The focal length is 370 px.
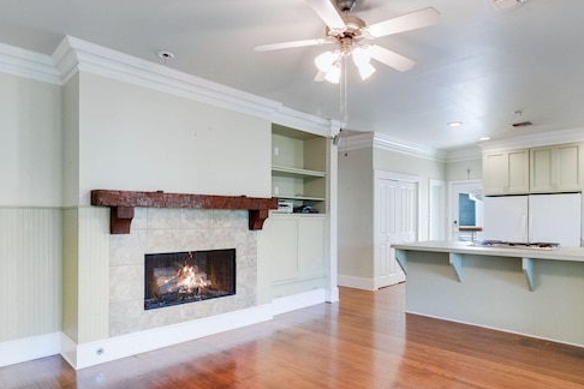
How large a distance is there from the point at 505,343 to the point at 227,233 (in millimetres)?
3091

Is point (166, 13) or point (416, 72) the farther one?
point (416, 72)

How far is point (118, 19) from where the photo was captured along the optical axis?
283cm

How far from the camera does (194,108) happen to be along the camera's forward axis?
4.02 meters

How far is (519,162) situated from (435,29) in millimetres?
4564

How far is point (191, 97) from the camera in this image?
3997 mm

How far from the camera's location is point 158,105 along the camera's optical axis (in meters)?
3.76

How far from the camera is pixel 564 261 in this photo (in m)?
3.51

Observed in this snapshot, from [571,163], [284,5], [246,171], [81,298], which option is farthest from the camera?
[571,163]

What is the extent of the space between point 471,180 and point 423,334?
15.5 feet

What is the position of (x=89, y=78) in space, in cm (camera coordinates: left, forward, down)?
(171, 333, -98)

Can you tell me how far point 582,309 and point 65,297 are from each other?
488 cm

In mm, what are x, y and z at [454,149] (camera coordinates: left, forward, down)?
(-3412, 7655, -932)

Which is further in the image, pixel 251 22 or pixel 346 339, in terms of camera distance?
pixel 346 339

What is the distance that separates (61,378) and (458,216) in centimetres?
731

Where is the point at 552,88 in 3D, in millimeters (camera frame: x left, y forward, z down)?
(-2837, 3965, -1153)

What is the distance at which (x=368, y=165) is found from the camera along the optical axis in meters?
6.33

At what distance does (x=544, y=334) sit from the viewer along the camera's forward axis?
3589mm

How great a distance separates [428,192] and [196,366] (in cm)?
585

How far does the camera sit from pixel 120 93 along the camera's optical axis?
11.5 feet

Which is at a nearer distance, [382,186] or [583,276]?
[583,276]

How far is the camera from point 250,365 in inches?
122

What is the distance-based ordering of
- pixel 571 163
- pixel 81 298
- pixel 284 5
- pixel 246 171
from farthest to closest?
pixel 571 163, pixel 246 171, pixel 81 298, pixel 284 5
